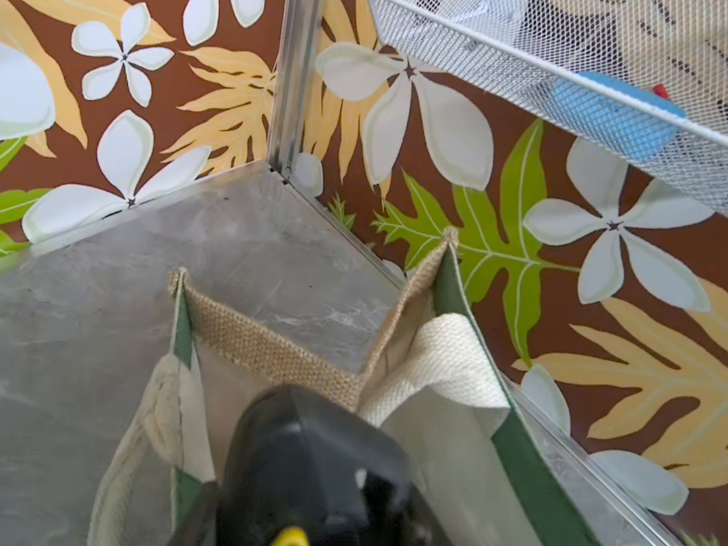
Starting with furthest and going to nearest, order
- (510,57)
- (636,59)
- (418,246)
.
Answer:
(418,246), (636,59), (510,57)

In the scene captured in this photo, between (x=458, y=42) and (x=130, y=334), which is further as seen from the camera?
(x=130, y=334)

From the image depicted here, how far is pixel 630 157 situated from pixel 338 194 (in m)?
0.421

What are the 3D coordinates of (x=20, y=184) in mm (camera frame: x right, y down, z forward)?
(-337, -81, 399)

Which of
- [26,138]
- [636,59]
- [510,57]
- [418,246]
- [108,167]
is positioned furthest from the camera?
[418,246]

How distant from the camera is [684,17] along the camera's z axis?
0.314m

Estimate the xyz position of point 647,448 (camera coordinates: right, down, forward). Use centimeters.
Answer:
(25.8, 15.1, 46.6)

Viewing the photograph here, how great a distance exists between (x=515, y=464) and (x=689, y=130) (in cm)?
14.9

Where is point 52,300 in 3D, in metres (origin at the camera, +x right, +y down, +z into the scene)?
(-0.298, 0.025, 0.396)

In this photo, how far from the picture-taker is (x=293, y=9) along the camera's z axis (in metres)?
0.505

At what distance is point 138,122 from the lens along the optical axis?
456 millimetres

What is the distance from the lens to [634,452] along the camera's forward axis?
47.8 cm

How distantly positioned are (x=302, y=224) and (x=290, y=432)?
0.488 meters

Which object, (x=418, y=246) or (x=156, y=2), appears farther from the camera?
(x=418, y=246)

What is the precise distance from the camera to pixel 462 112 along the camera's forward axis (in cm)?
44.8

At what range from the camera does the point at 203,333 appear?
7.39 inches

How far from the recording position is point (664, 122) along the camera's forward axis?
21.4 centimetres

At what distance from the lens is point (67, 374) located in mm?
360

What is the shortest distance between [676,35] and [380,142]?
0.939 feet

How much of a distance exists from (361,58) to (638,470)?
485mm

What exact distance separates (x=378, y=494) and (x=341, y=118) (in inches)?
21.00

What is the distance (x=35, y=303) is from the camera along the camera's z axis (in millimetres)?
390

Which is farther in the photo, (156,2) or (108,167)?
(108,167)
